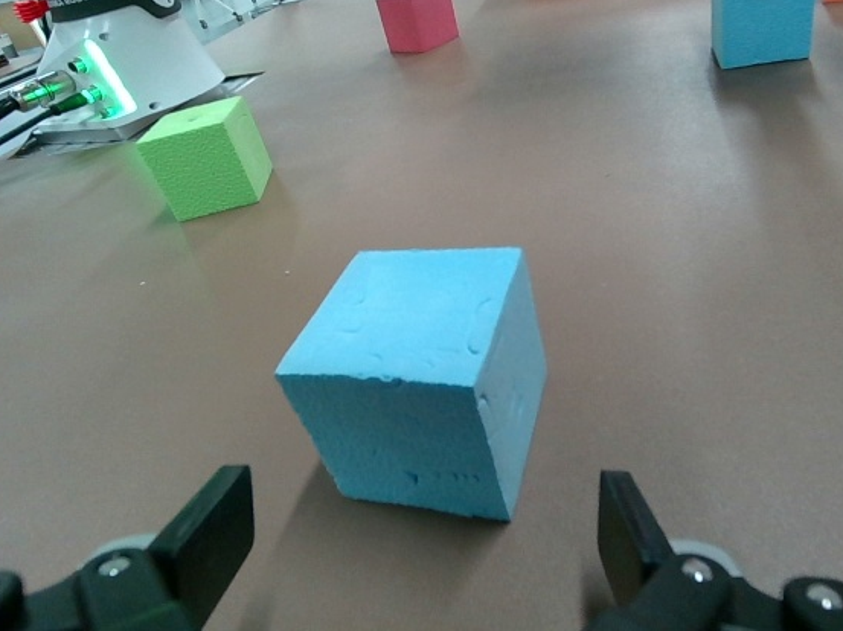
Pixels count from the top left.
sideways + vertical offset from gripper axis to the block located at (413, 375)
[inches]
left by 0.2; up by 1.3
